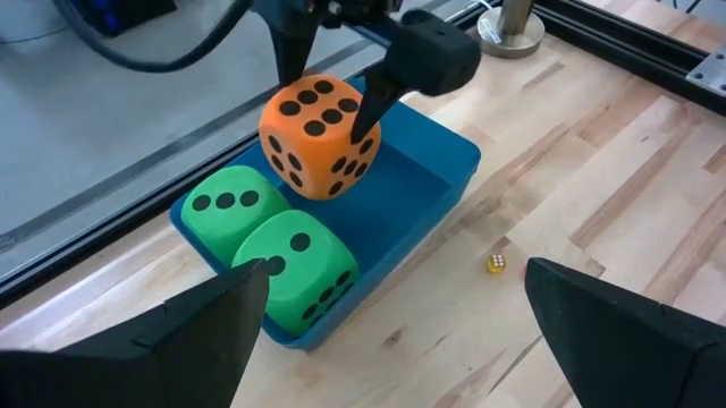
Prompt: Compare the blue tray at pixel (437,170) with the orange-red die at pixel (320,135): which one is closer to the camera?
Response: The orange-red die

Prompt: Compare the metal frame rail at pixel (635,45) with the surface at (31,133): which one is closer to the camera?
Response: The metal frame rail at pixel (635,45)

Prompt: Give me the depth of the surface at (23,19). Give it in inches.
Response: 94 inches

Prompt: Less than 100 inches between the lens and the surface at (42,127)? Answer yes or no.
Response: Yes

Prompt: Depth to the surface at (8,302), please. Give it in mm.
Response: 374 millimetres

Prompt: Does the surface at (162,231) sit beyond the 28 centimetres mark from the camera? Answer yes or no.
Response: Yes

